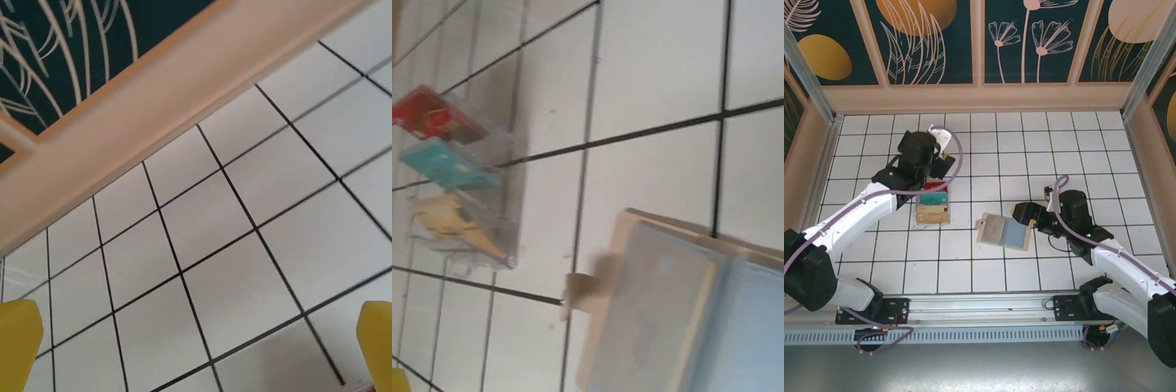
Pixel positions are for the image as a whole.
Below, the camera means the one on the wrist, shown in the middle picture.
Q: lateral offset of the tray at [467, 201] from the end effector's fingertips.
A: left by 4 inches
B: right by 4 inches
A
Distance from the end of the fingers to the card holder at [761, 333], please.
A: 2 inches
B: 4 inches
B
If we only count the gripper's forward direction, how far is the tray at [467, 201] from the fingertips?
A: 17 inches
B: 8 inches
B
